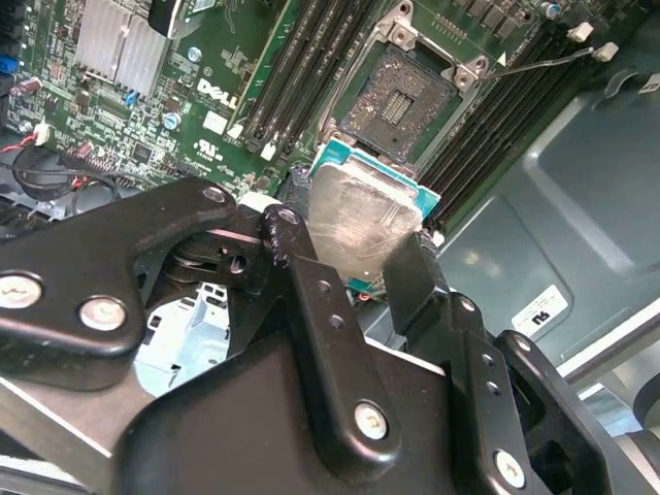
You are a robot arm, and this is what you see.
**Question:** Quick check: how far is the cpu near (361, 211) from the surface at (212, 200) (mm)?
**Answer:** 58 millimetres

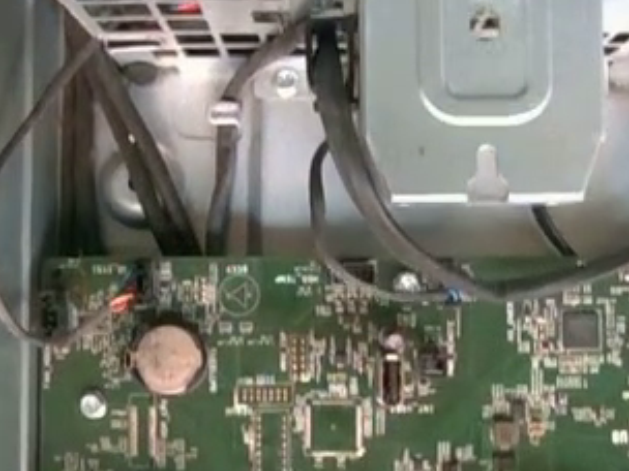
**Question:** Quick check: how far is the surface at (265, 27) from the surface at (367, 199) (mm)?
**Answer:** 71 millimetres

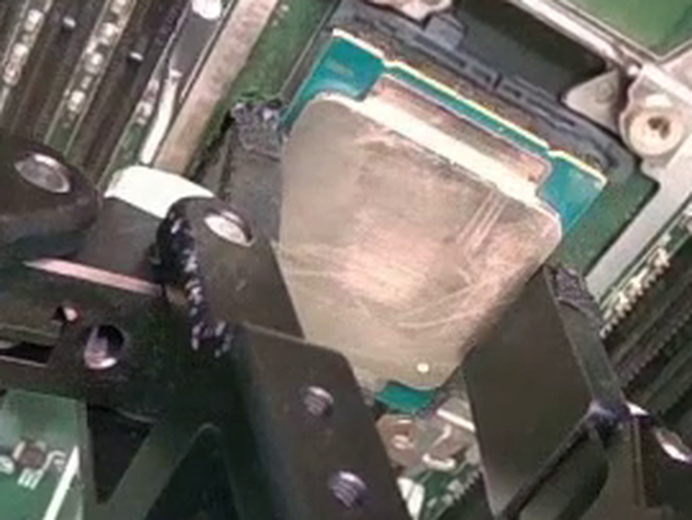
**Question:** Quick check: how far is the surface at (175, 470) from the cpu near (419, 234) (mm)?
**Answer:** 63 millimetres

